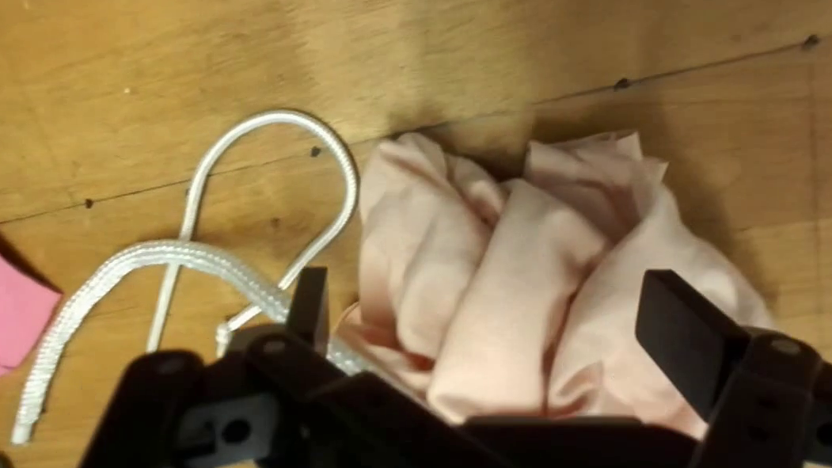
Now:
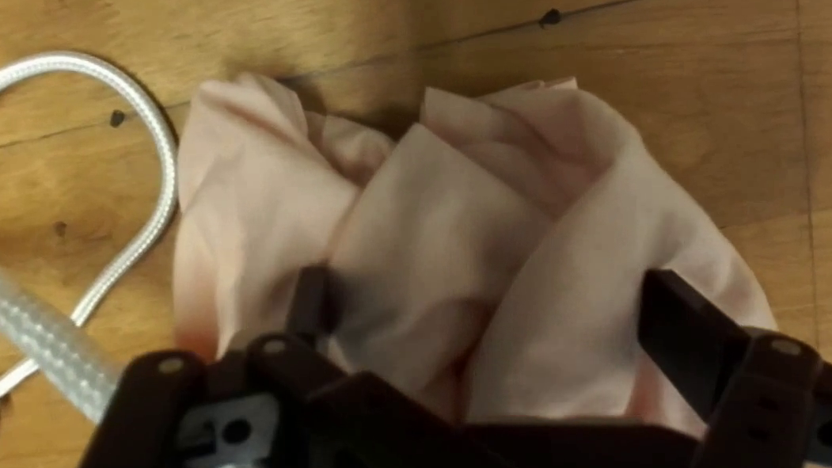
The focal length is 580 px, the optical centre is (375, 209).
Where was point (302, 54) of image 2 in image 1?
[442, 109]
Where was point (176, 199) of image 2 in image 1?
[355, 208]
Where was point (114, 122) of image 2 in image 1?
[313, 154]
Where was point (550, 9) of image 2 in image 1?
[622, 78]
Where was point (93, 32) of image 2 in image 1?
[301, 96]
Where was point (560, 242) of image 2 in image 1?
[620, 251]
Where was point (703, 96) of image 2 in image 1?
[736, 137]
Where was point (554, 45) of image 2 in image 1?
[625, 103]
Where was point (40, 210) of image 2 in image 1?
[263, 210]
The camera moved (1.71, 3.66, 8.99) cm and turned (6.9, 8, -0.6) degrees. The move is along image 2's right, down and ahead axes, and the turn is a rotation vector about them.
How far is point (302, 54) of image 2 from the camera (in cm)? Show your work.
Match in image 1: (442, 109)
Lens distortion: small
With the camera's turn undone = (442, 109) rotated by (-6.9, -8, 0.6) degrees = (361, 181)
Parallax in y = 181 - 54 = 127 px
Pixels from centre = 181 - 209 = -28 px
Depth = (focal length · move down - pixels from centre · move ahead) / parallax = (580 · 3.66 - (-28) · 8.99) / 127 = (2122.8 - (-251.72)) / 127 = 2374.52 / 127 = 18.7 cm
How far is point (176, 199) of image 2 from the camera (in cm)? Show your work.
Match in image 1: (355, 208)
Lens distortion: small
With the camera's turn undone = (355, 208) rotated by (-6.9, -8, 0.6) degrees = (272, 278)
Parallax in x = 272 - 176 = 96 px
Pixels from centre = 272 - 375 = -103 px
Depth = (focal length · move right - pixels from centre · move ahead) / parallax = (580 · 1.71 - (-103) · 8.99) / 96 = (991.8 - (-925.97)) / 96 = 1917.77 / 96 = 20.0 cm
